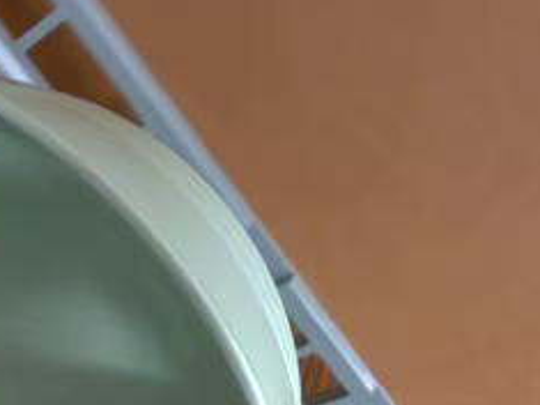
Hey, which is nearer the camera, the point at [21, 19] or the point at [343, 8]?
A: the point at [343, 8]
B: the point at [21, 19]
B
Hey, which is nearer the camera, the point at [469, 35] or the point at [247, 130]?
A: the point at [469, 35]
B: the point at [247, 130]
A
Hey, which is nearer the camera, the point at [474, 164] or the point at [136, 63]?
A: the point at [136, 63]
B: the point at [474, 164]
A
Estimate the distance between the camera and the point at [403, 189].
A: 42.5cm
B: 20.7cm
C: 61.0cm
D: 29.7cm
A
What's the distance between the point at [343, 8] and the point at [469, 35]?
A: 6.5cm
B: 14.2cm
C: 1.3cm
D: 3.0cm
A
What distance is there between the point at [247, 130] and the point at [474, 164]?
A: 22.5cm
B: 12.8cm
B
